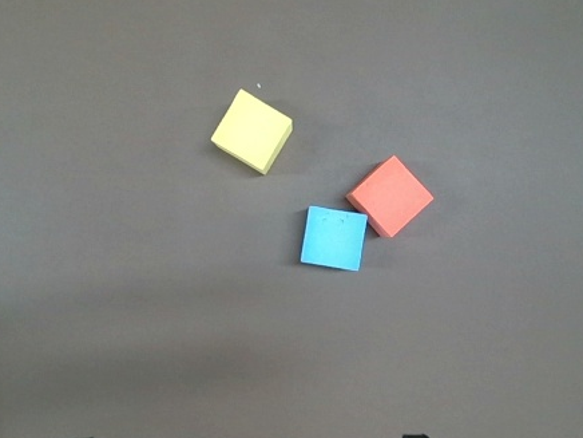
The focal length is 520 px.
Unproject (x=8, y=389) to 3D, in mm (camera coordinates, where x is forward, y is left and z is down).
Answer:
(590, 335, 201)

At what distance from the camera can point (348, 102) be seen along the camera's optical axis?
1.944ft

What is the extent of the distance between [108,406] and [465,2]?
0.61 metres

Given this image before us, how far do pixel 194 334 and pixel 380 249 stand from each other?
23.4 centimetres

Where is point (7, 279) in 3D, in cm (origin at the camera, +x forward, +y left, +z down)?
(59.2, 33.2, 7.0)

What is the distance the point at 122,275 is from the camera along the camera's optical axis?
591 millimetres

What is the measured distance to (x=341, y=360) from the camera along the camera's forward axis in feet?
1.93

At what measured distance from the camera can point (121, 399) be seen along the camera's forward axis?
0.59m

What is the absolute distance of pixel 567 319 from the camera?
58.7 centimetres

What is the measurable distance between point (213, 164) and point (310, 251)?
156mm

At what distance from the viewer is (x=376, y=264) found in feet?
1.94

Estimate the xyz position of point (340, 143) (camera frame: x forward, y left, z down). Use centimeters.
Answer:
(59.2, -5.5, -8.4)

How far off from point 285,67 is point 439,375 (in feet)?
1.29

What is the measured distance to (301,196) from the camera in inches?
23.29

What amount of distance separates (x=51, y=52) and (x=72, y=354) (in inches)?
13.64

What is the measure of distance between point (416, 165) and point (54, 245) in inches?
16.75

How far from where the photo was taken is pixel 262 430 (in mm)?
587

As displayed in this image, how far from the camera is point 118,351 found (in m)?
0.59
